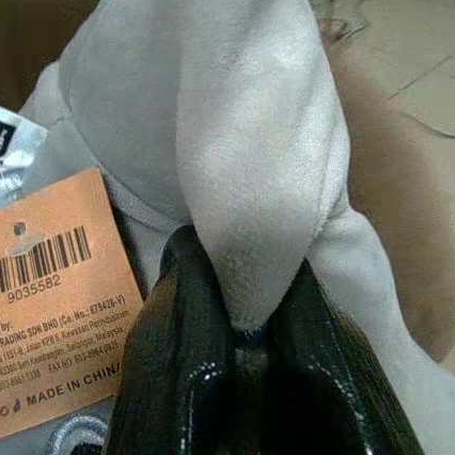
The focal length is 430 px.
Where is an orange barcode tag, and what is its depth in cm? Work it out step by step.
Position in the image: (33, 303)
Edge pixels: (4, 209), (71, 412)
Span in pixels = √((71 - 4)² + (412 - 209)²) = 214 px
True span ≈ 5.6 cm
Distance from the camera = focal length × true span / span in pixels = 430 × 5.6 / 214 = 11.3 cm
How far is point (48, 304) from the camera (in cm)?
10.6
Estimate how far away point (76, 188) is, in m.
0.118
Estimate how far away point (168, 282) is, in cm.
7.0
